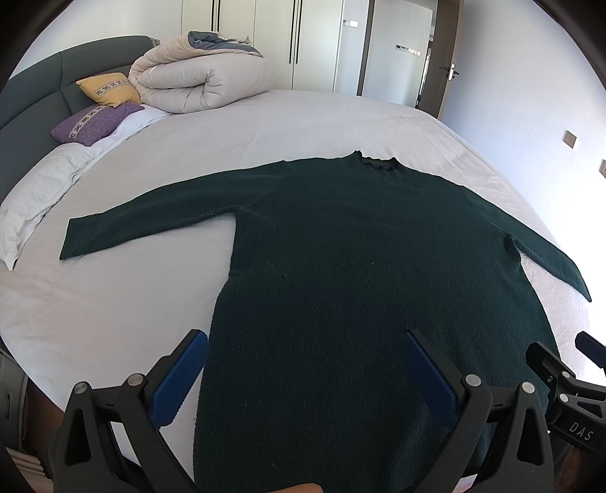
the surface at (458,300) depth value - 217 millimetres
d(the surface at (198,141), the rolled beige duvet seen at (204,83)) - 681 millimetres
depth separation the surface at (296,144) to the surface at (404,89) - 1663 millimetres
